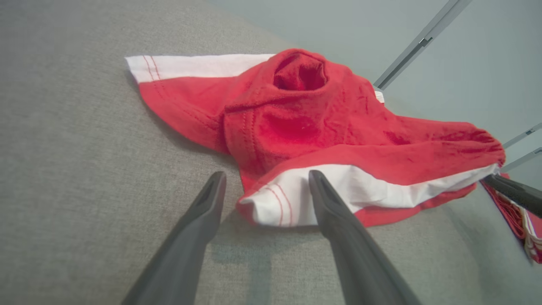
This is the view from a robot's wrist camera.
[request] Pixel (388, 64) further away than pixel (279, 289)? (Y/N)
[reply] Y
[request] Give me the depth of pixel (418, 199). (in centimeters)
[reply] 18.6 cm or so.
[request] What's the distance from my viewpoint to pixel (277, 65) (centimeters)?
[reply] I'd say 14.5 cm.
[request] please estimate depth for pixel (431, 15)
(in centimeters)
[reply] Depth: 61.0 cm.
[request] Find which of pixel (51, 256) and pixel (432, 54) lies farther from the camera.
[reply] Pixel (432, 54) is the more distant one.
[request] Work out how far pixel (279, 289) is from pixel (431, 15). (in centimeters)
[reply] Roughly 84.8 cm in a straight line.
